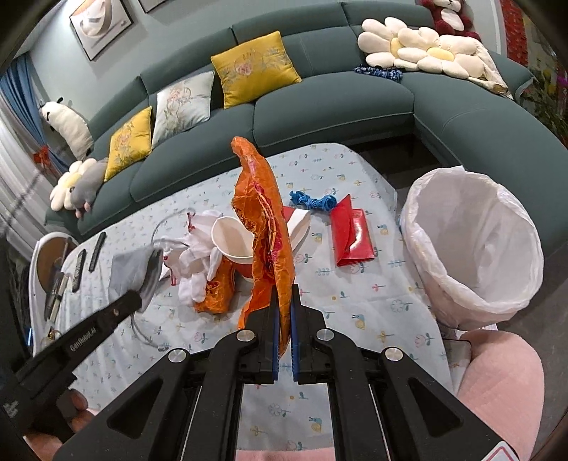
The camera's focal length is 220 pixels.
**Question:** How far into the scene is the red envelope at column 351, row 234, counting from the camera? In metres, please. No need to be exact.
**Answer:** Approximately 0.27 metres.

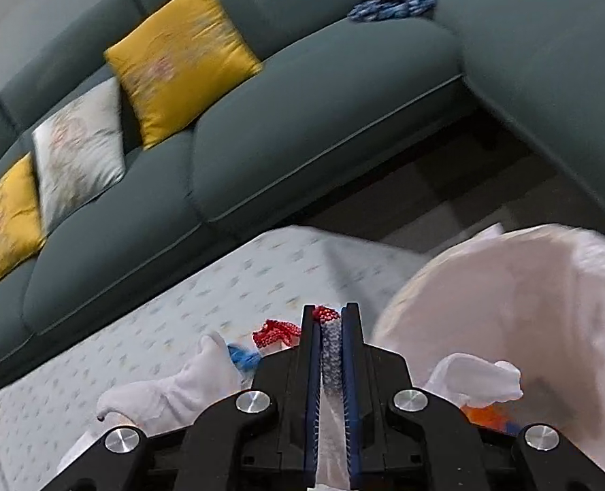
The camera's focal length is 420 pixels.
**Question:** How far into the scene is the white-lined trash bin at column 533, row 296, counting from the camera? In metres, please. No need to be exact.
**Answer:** Approximately 0.40 metres.

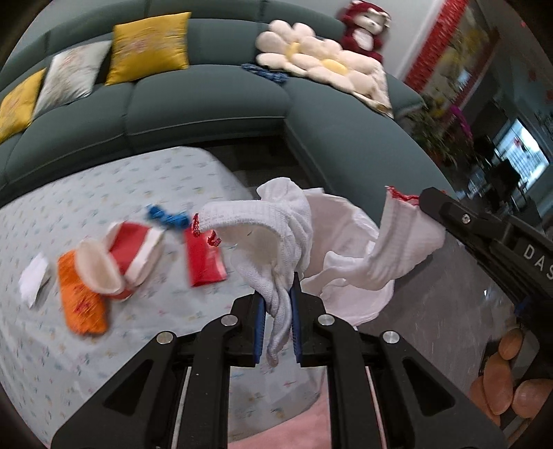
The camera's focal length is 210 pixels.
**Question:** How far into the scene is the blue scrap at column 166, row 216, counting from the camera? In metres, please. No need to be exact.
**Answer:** Approximately 0.31 metres.

